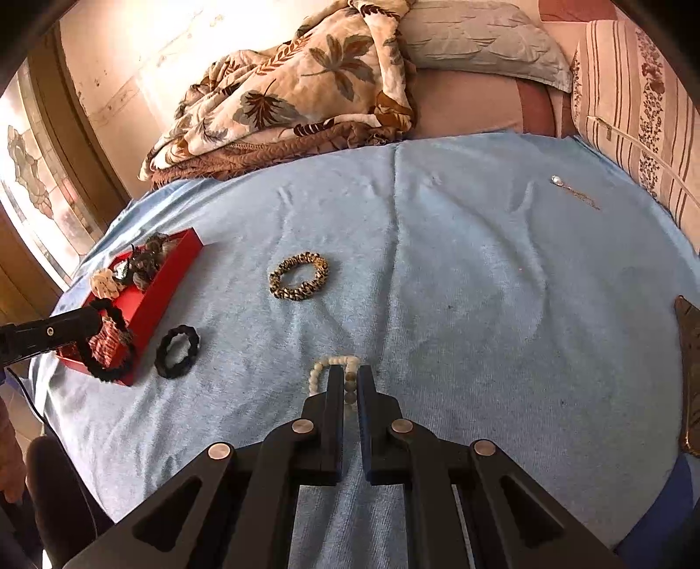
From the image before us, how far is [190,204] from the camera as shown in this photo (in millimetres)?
520

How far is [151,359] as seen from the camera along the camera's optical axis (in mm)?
226

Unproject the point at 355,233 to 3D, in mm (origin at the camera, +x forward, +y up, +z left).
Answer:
(280, 73, -11)

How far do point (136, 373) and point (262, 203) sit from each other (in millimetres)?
304

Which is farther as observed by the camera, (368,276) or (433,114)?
(433,114)

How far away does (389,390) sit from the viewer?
0.160 meters

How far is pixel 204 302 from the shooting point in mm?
266

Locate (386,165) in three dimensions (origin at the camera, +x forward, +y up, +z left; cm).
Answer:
(37.8, 21.5, -6.6)

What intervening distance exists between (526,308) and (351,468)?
164 millimetres

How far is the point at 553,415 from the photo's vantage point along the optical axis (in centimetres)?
11.5

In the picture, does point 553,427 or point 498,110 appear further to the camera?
point 498,110

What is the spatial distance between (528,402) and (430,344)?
0.257 feet

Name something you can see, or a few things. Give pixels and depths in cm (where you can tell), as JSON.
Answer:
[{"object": "white bead bracelet", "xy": [326, 366]}, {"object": "plain black hair tie", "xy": [177, 346]}, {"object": "folded floral blanket", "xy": [298, 101], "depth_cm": 40.8}, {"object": "thin pendant chain", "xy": [573, 191]}, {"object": "leopard-print scrunchie", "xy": [300, 276], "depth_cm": 25.5}]

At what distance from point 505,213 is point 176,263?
0.401 m

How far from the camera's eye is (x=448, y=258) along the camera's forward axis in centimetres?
22.4

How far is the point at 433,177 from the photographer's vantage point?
32.2 centimetres

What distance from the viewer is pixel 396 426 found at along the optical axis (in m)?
0.078

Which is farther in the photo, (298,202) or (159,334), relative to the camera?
(298,202)
